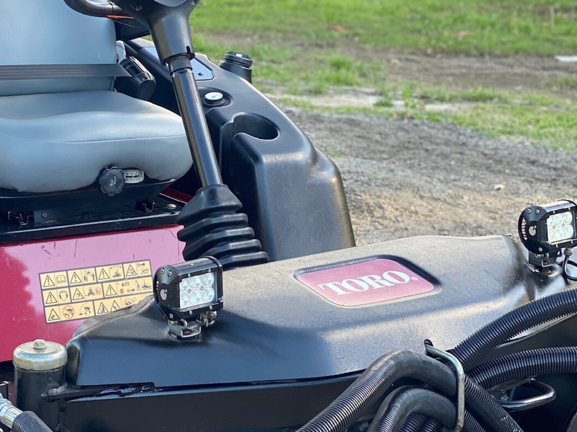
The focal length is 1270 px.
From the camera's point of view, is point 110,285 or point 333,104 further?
point 333,104

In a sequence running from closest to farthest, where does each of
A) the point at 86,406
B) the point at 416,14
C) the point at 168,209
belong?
1. the point at 86,406
2. the point at 168,209
3. the point at 416,14

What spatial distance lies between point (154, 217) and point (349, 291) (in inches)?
37.5

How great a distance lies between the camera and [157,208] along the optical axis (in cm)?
328

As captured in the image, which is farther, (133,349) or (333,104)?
(333,104)

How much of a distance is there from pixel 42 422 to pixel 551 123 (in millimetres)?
6335

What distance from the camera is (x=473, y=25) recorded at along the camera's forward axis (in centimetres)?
1165

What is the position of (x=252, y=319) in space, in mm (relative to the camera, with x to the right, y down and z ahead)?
(-61, 173, 2134)

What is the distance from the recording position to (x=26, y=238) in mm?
2966

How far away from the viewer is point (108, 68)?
138 inches

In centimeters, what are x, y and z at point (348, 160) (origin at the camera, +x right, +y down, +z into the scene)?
(32, -29, 681)

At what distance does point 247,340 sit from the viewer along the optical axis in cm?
210

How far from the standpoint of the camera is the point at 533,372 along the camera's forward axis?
2.16 m

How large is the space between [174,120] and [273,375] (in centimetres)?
120

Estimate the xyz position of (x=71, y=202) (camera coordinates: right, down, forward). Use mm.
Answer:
(-529, -33, 3076)

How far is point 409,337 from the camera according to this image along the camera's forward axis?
2155 mm

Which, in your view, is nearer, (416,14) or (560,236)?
(560,236)

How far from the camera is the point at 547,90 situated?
9052 millimetres

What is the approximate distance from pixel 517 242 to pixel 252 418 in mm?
1037

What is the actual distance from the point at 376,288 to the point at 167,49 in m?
0.84

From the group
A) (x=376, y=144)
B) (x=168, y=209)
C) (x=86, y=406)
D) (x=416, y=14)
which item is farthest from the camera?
(x=416, y=14)

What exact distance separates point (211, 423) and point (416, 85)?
23.5 feet

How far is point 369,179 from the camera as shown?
648 centimetres
